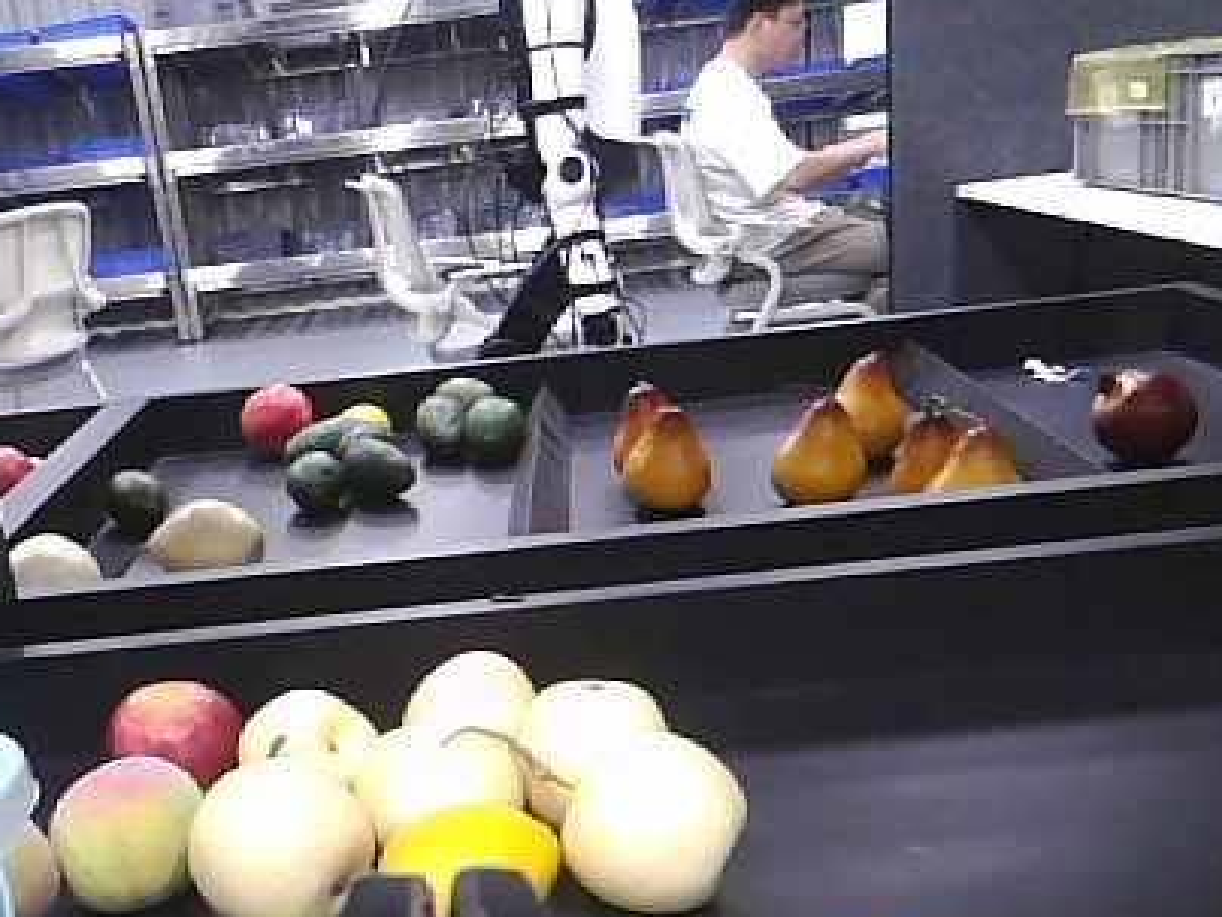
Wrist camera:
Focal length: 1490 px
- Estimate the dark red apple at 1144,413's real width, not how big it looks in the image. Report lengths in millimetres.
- 82 mm
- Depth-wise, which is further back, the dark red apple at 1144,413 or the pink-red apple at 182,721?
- The dark red apple
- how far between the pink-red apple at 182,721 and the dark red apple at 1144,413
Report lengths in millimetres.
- 842 mm
